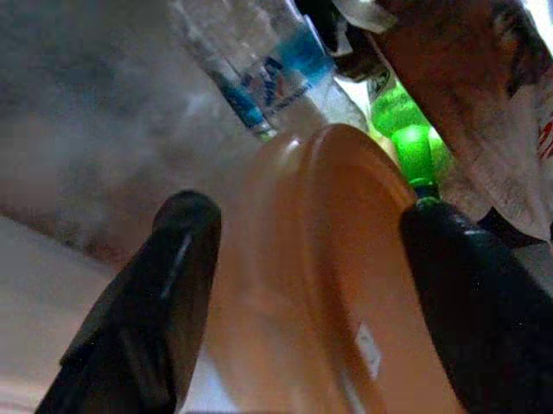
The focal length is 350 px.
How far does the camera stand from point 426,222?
0.277 ft

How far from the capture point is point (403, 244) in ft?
0.312

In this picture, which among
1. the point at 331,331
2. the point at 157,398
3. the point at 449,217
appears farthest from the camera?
the point at 331,331

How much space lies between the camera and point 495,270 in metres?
0.064

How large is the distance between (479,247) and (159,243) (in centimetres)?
6.4

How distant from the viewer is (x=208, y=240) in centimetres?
8.2

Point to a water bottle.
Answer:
(260, 70)

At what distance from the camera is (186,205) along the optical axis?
0.280 ft

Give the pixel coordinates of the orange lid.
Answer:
[320, 260]

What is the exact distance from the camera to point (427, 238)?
8.3cm

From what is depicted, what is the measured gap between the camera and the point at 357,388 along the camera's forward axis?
9.9 centimetres

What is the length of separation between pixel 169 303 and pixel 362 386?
70 mm

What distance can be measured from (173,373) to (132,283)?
1.8 centimetres

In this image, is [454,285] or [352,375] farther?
[352,375]

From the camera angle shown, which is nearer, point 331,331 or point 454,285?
point 454,285

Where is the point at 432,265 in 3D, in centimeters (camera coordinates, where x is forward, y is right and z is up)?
(8.1, 3.6, -1.5)

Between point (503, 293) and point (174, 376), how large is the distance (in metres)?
0.060

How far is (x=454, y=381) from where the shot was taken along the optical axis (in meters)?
0.071

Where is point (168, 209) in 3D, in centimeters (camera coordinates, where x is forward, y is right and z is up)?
(8.5, -2.6, -0.2)
